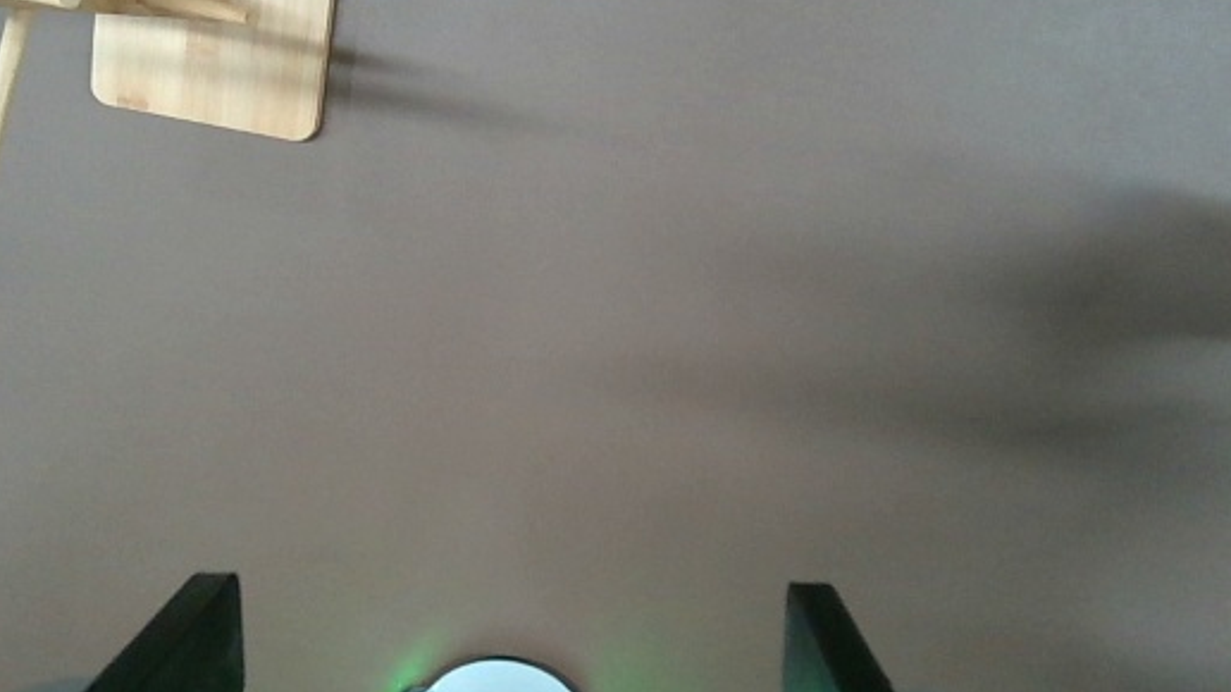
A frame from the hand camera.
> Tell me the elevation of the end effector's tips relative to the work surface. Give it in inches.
20.0 inches
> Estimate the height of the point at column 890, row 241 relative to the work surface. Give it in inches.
0.0 inches
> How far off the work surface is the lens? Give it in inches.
25.7 inches
